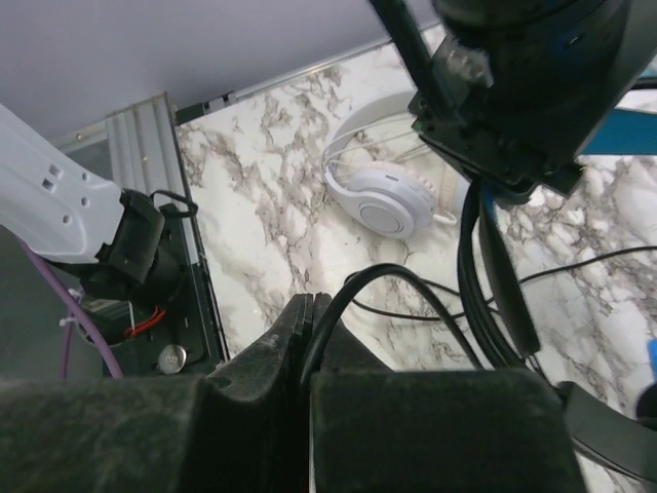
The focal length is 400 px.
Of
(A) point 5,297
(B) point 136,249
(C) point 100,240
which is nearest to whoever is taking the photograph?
(C) point 100,240

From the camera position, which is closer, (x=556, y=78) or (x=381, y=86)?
(x=556, y=78)

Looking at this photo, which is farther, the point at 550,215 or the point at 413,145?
the point at 413,145

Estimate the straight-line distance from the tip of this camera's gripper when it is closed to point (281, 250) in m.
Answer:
0.305

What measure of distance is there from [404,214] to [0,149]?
0.979ft

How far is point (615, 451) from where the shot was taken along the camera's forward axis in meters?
0.150

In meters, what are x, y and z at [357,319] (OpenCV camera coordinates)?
(0.026, 0.071, 0.404)

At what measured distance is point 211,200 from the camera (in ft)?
1.613

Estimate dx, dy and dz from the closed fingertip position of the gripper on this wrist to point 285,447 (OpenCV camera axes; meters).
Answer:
(-0.001, 0.009, -0.091)

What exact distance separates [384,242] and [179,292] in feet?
0.750

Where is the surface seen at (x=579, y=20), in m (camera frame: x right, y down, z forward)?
(0.070, -0.064, 0.111)

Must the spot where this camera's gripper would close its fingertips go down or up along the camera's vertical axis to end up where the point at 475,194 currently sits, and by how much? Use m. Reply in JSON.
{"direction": "up", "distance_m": 0.046}

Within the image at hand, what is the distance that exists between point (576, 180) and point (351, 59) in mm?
477

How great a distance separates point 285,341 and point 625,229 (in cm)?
43.5

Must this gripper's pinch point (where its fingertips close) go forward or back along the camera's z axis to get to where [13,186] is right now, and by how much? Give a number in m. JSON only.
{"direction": "forward", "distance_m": 0.091}

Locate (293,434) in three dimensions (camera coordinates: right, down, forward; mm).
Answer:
(-6, 29, 62)

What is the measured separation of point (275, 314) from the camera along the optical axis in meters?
0.419

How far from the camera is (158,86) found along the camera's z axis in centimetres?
56.1

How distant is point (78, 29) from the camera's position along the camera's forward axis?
465mm

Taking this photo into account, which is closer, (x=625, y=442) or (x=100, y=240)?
(x=625, y=442)

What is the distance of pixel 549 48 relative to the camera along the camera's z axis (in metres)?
0.119

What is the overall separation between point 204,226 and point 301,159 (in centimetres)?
14.2

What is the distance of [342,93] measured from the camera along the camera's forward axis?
53.1 centimetres

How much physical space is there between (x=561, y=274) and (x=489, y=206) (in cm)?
25.7

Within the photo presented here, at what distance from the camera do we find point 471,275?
19.4 cm

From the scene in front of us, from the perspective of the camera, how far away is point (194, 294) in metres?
0.436

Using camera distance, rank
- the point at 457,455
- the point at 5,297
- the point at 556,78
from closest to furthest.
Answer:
the point at 457,455 → the point at 556,78 → the point at 5,297
